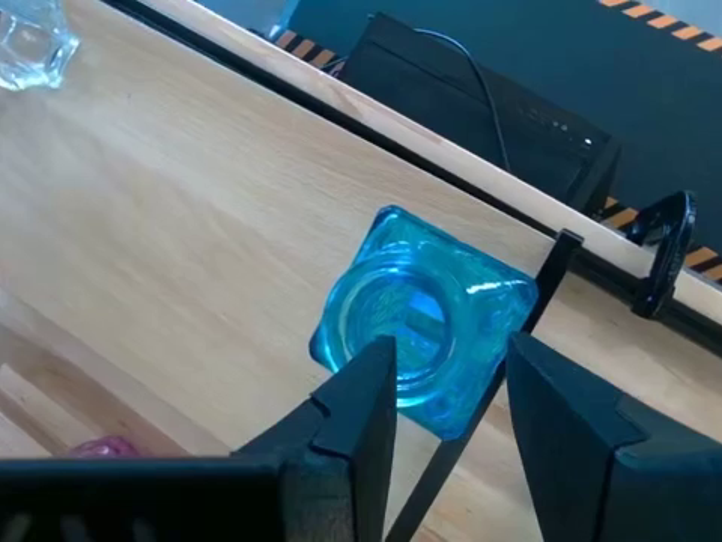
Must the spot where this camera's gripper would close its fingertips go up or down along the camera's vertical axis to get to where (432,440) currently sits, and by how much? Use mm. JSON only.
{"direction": "down", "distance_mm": 73}

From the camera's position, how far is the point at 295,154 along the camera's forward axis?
29.1 cm

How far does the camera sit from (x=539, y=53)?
3.891 ft

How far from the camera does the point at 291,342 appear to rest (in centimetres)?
28.7

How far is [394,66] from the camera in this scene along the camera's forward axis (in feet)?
2.64

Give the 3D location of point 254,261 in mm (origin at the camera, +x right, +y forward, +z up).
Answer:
(-62, 295, 6)

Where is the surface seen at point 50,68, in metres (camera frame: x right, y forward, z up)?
(-0.198, 0.330, 0.130)

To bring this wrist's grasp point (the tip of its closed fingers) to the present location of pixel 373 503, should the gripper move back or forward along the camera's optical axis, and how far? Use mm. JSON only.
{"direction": "back", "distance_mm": 34}

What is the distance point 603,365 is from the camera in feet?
1.22

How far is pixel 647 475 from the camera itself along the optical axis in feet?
0.17

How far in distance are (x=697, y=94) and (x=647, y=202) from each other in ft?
0.95

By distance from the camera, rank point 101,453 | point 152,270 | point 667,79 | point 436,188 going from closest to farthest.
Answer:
1. point 436,188
2. point 152,270
3. point 101,453
4. point 667,79

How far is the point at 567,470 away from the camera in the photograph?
7.0cm

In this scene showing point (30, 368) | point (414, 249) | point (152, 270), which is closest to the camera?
point (414, 249)

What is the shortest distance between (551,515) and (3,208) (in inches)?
15.33

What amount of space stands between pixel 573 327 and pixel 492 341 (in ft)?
0.80

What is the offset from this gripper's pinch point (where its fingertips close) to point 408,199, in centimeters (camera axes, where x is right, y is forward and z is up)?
(0.6, 16.4, 5.8)

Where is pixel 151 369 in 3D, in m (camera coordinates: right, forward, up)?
(-0.128, 0.311, -0.061)

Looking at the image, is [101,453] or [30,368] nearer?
[101,453]

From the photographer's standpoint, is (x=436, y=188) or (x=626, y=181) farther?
(x=626, y=181)

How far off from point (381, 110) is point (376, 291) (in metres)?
0.30

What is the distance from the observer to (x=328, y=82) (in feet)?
1.43

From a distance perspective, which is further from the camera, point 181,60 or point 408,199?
point 181,60

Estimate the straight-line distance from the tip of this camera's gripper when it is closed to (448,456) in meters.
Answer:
0.14

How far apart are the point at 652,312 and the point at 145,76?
383mm

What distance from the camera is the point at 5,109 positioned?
0.35 m
